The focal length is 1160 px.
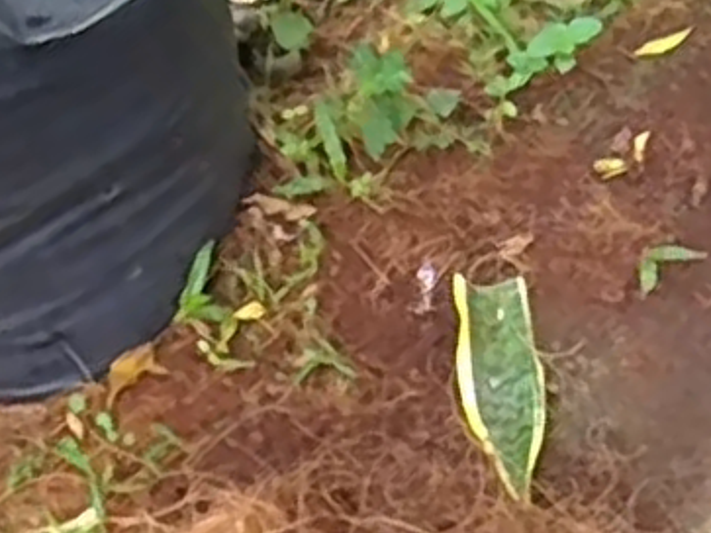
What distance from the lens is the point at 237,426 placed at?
2.342 ft

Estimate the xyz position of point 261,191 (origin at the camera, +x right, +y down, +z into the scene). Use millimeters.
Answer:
(-63, -53, 824)

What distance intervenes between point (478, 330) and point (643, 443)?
0.409 feet

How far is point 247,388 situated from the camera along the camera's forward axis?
0.719 m

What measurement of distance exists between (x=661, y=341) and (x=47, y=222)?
37.3 centimetres

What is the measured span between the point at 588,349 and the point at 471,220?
0.127 meters

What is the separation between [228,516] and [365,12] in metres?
0.464

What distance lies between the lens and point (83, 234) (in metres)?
0.671

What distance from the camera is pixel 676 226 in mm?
774

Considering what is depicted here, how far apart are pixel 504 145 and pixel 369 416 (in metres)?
0.236

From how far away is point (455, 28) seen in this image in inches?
35.35

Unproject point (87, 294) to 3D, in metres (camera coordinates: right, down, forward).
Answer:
(-0.152, 0.016, 0.696)

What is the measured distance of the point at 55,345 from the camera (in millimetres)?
712

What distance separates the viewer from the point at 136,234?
703 mm

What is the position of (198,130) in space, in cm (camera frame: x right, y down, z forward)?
(-9.0, -8.1, 70.0)

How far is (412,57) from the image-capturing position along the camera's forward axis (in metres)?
0.904

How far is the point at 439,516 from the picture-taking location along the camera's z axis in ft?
2.053
